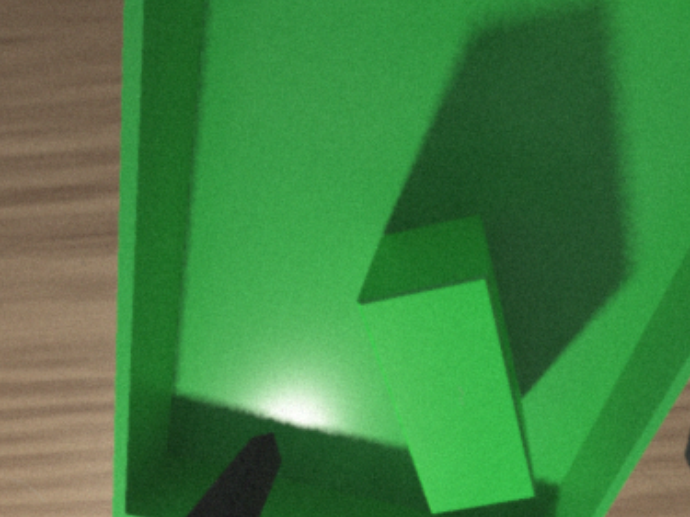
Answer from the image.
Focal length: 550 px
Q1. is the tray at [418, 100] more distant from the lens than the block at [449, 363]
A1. yes

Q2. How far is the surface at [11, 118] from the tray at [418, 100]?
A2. 4.3 in

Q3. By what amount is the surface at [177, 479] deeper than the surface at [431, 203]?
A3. 1.7 in

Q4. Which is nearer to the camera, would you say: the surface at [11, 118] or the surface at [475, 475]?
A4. the surface at [475, 475]

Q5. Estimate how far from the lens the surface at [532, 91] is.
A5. 5.5 in

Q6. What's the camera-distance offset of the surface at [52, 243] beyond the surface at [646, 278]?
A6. 1.5 in

